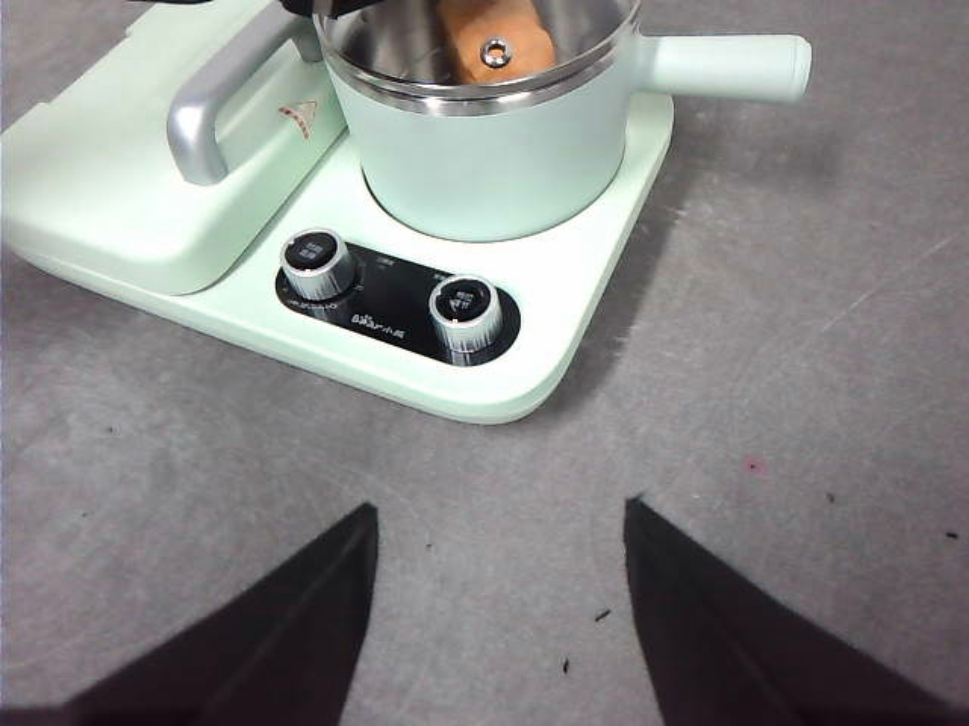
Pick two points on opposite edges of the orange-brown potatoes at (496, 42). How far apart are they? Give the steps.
True span ≈ 5.2 cm
Endpoints: (450, 42), (553, 42)
Apparent span = 553 - 450 = 103 px
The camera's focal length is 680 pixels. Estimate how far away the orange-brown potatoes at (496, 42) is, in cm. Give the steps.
Depth = focal length × true span / apparent span = 680 × 5.2 / 103 = 34.3 cm
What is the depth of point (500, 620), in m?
0.310
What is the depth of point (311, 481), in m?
0.356
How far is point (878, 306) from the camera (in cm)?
38.3
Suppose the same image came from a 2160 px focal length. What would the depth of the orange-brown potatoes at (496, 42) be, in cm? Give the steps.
Depth = focal length × true span / apparent span = 2160 × 5.2 / 103 = 109.0 cm
